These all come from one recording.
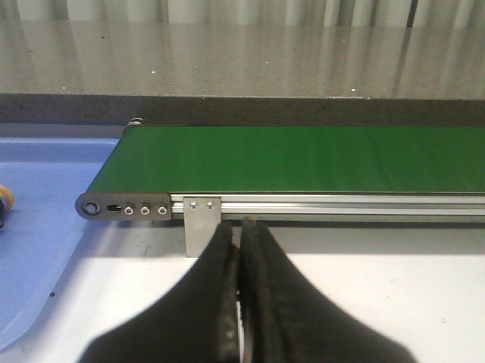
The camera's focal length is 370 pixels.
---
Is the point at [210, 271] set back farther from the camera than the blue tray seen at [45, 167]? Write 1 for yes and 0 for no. 0
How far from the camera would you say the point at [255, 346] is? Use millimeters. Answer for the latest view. about 83 millimetres
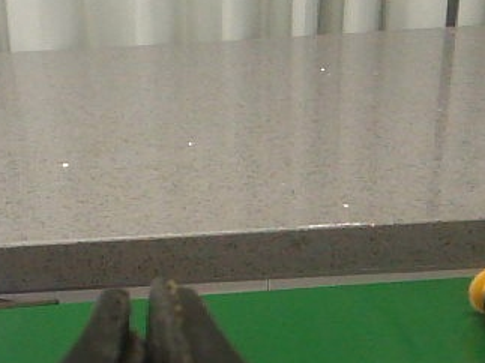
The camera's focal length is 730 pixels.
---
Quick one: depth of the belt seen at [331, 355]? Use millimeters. about 455 millimetres
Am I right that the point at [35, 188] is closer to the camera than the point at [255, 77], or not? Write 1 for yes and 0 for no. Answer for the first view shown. 1
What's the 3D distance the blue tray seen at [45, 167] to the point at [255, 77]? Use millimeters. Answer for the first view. about 326 millimetres
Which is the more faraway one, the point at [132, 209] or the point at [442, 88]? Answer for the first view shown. the point at [442, 88]
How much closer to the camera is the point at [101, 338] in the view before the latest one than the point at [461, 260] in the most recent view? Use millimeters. 526 millimetres
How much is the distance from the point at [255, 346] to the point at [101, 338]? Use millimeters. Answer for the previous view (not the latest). about 36 millimetres
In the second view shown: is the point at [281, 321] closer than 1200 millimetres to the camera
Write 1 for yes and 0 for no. 1
